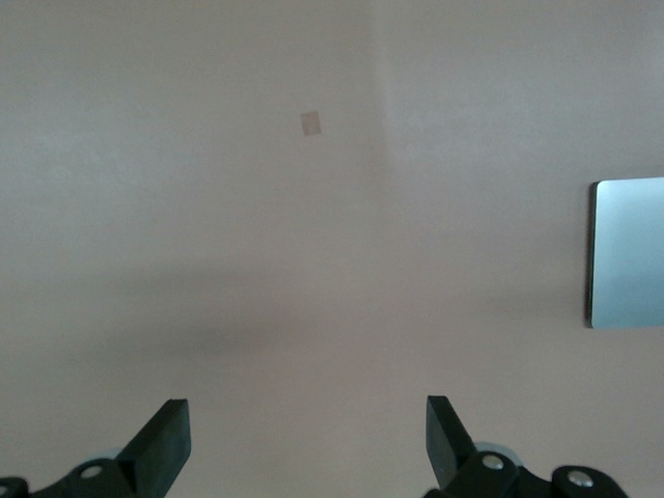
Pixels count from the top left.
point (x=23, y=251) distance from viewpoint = 56 centimetres.
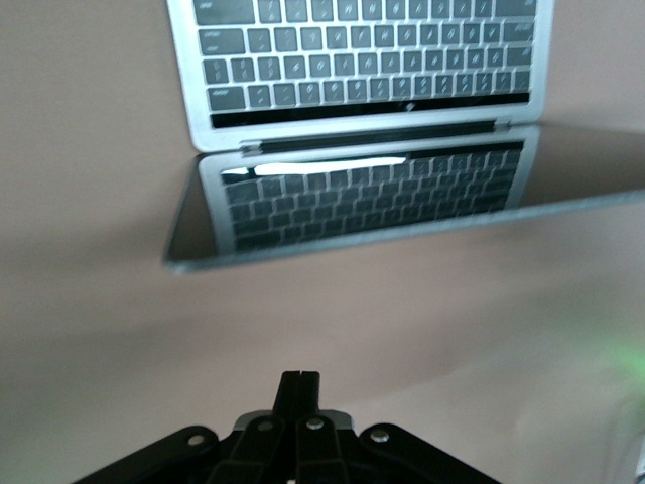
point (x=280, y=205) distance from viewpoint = 24 centimetres.
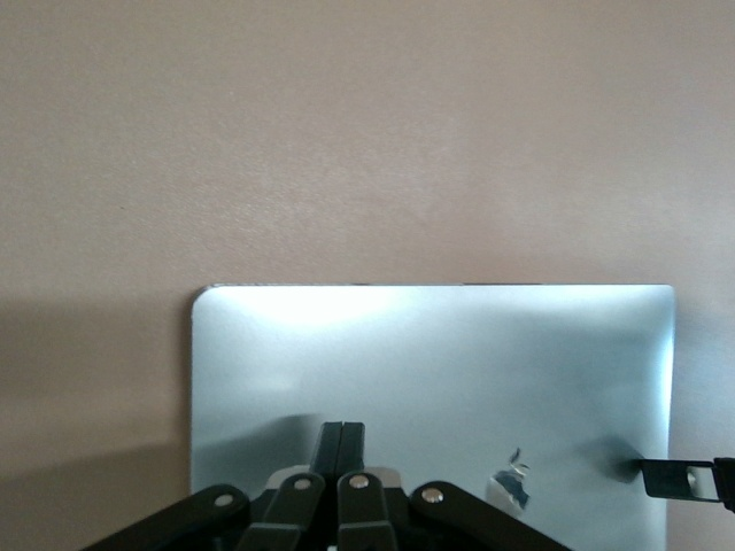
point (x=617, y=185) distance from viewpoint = 27 centimetres.
